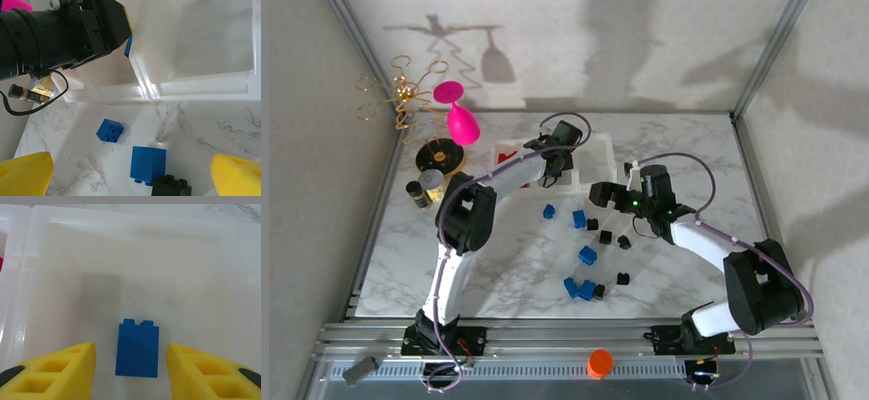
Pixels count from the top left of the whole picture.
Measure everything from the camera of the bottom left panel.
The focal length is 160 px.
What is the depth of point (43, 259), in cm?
8.7
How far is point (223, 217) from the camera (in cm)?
18.5
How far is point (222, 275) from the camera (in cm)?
9.1
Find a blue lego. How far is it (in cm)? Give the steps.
Pixel: (137, 348)
Edge pixels: (136, 376), (139, 325)
Size in pixels = √((139 − 136)² + (376 − 325)²) = 51 px
Physical size ≈ 3.8 cm
Depth = focal length × physical size ÷ size in pixels = 160 × 3.8 ÷ 51 = 11.9 cm
